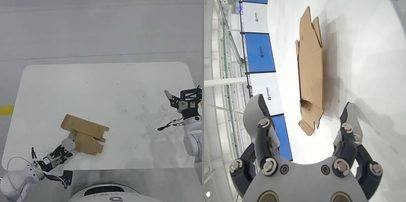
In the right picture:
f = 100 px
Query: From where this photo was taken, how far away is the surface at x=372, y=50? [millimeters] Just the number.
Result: 89
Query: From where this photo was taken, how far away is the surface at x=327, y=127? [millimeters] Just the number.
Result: 181
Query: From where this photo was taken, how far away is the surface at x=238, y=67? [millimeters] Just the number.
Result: 5425
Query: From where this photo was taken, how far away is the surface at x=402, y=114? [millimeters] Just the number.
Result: 74
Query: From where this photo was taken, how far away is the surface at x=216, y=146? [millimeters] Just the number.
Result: 4014
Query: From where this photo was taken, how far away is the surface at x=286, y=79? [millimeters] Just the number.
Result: 407
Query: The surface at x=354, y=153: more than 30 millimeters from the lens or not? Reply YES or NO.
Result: YES
